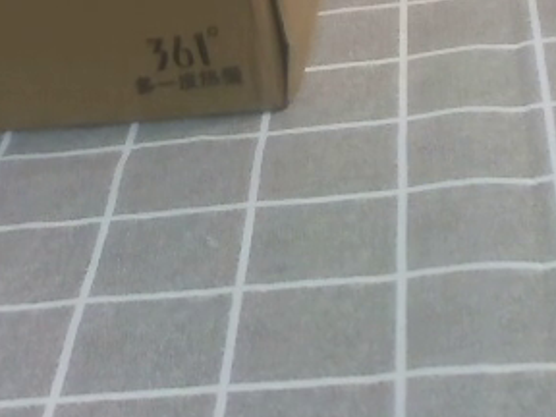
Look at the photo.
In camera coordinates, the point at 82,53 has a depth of 40.1 cm.
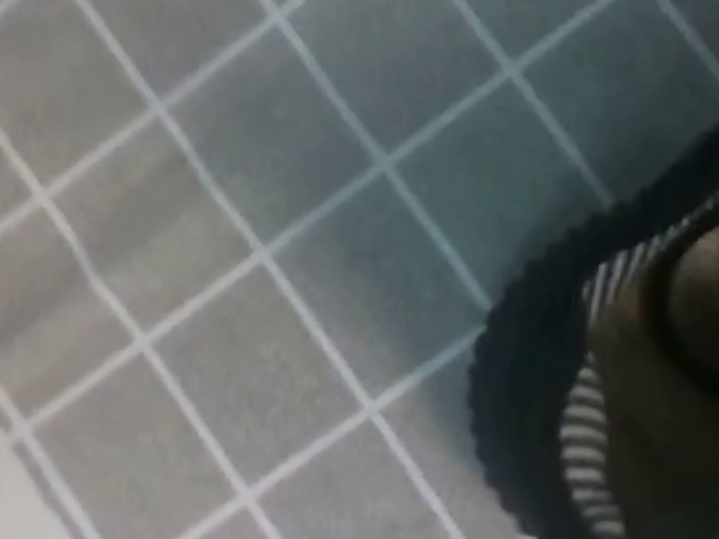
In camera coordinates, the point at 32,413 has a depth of 31.1 cm.
